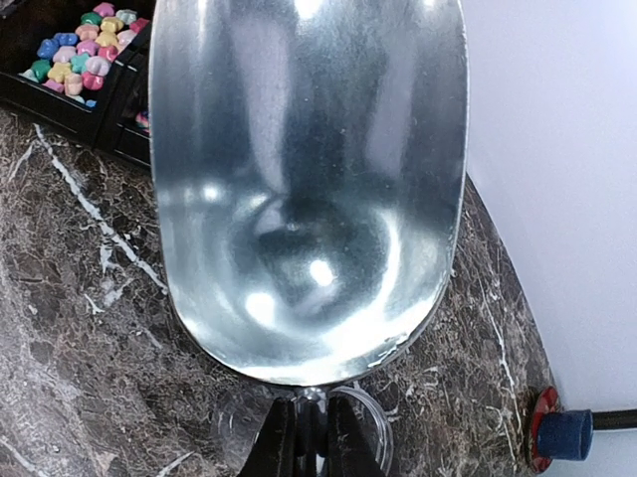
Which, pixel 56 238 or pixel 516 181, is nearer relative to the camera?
pixel 56 238

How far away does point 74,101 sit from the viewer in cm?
18.4

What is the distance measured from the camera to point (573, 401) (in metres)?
0.514

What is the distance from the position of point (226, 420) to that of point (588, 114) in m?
0.568

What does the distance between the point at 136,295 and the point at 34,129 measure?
16.2 cm

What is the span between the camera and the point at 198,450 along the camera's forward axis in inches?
8.04

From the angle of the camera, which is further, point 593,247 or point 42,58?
point 593,247

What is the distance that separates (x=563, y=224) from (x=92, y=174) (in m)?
0.613

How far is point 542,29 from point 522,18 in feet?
0.114

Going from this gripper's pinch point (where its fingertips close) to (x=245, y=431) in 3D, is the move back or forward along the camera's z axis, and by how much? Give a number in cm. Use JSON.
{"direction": "forward", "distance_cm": 13.3}

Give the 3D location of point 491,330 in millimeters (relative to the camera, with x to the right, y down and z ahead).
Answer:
(255, 128, 420)

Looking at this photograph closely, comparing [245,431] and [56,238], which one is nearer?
[56,238]

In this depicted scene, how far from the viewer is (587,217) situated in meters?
0.404

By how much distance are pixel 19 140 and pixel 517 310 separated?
66.1 cm

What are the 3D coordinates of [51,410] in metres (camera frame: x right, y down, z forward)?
(-0.171, 0.114, 0.161)

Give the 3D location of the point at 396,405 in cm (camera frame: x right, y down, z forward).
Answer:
(8.7, 16.6, 30.3)

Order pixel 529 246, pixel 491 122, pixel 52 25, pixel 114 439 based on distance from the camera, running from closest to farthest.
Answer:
pixel 114 439 < pixel 52 25 < pixel 491 122 < pixel 529 246

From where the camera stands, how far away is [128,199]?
0.765 feet

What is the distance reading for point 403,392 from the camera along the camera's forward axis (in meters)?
0.312

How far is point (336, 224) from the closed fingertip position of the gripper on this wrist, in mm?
60

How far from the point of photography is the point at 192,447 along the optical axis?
0.203 meters

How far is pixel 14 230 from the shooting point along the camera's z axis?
0.179m

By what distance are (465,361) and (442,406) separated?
0.229ft

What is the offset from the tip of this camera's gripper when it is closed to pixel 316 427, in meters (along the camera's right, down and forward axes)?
(0.001, -0.005, -0.018)

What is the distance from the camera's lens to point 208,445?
0.685 feet

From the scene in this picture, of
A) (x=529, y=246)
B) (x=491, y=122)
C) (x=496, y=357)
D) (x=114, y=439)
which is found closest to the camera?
(x=114, y=439)

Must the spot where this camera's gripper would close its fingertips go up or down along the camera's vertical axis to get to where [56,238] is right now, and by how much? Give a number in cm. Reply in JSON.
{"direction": "up", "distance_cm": 5.2}
